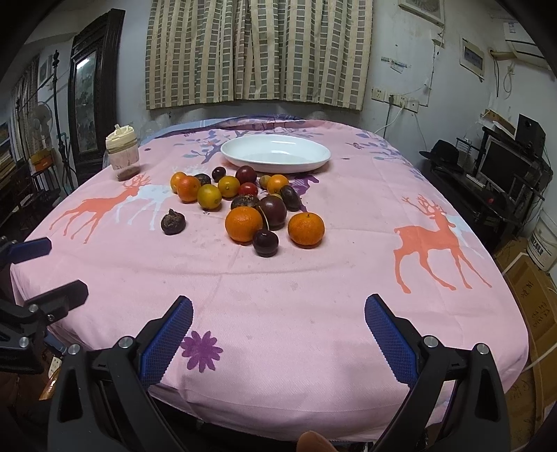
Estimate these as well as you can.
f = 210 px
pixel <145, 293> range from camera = 17 cm
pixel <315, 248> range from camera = 25 cm
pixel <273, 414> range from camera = 11 cm
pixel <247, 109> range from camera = 118 cm
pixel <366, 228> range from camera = 29 cm
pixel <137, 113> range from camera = 118 cm
